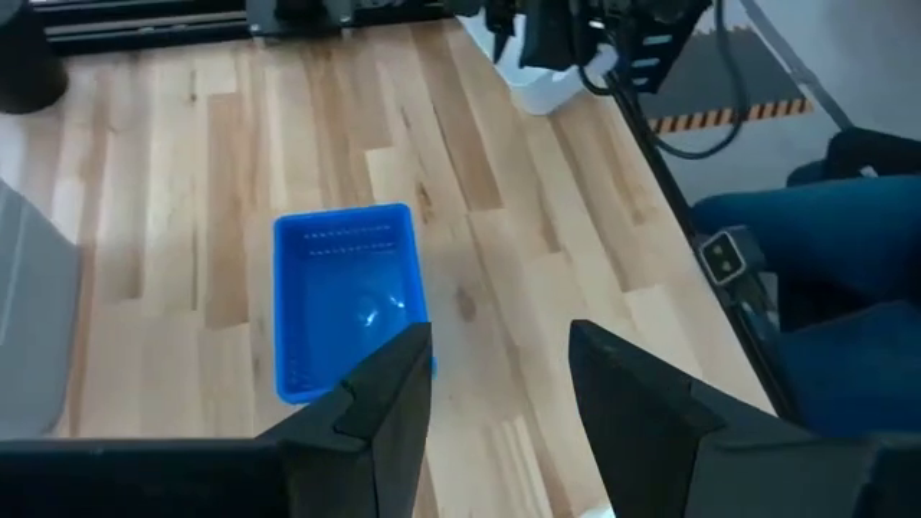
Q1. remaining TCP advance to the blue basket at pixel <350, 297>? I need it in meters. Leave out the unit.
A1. 0.299

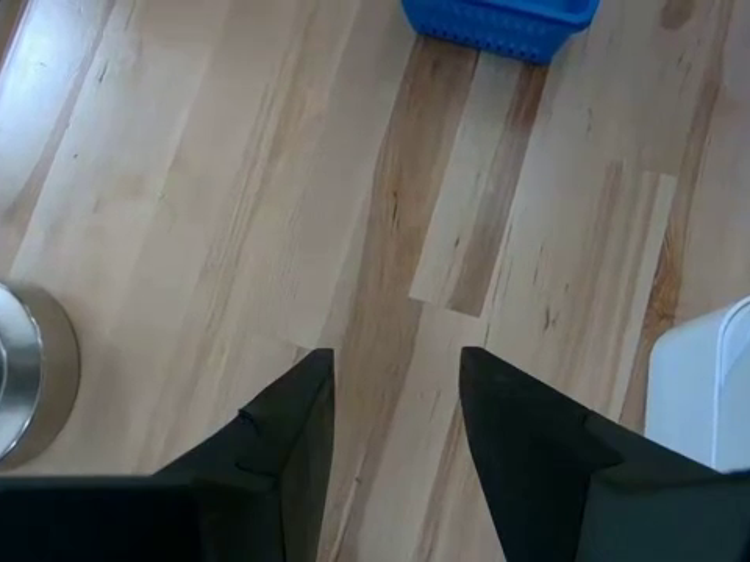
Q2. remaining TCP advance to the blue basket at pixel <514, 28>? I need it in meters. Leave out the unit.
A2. 0.218

